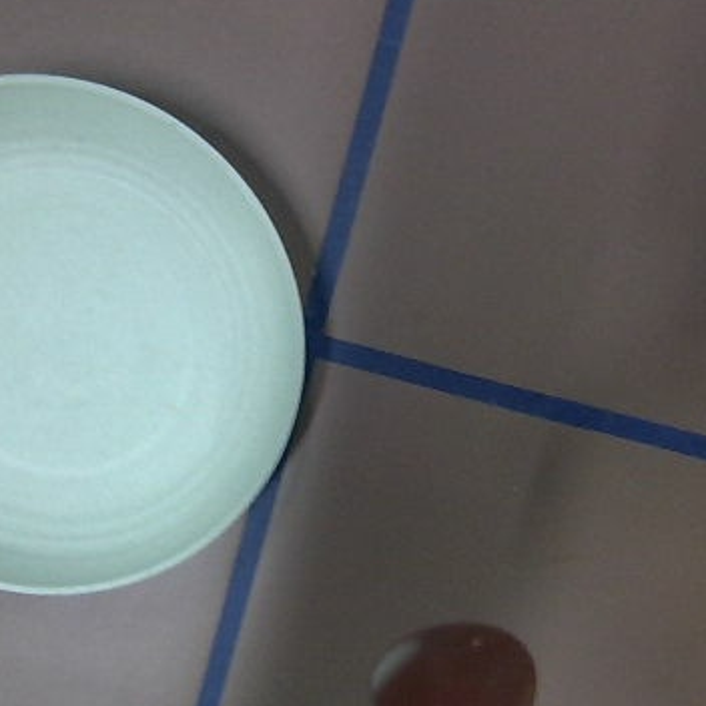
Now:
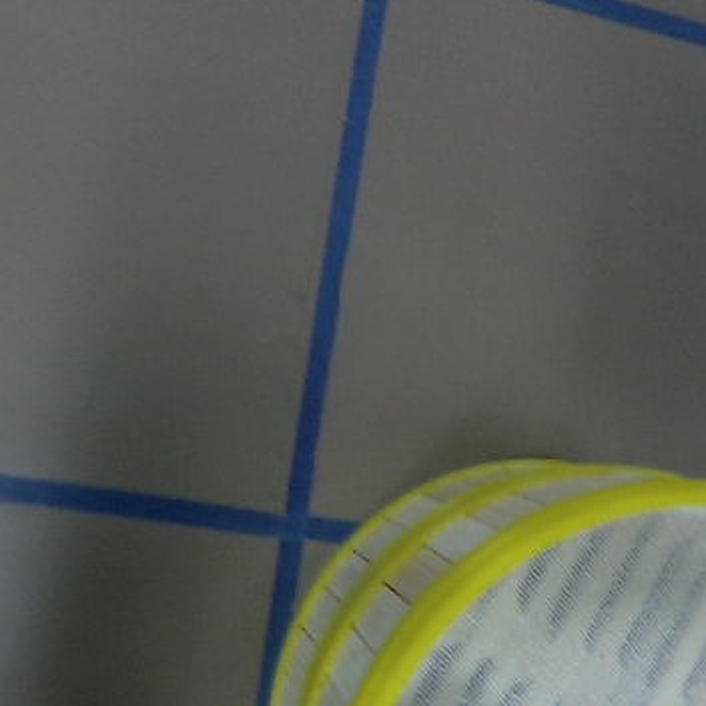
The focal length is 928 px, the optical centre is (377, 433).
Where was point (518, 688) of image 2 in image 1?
out of view
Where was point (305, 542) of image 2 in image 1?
out of view
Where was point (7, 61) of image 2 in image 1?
[678, 5]
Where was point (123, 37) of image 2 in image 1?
out of view
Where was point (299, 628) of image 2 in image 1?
out of view
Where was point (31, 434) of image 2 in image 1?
[636, 372]
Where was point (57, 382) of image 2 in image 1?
[667, 326]
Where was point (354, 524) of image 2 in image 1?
out of view
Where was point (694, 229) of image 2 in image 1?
out of view
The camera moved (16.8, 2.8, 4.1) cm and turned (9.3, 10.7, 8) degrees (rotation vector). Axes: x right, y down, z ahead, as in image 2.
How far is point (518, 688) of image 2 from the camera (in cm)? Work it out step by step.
In image 1: out of view, so can't triangulate
Estimated depth ~ 31.2 cm
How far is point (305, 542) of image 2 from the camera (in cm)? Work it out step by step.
In image 1: out of view, so can't triangulate
Estimated depth ~ 38.2 cm
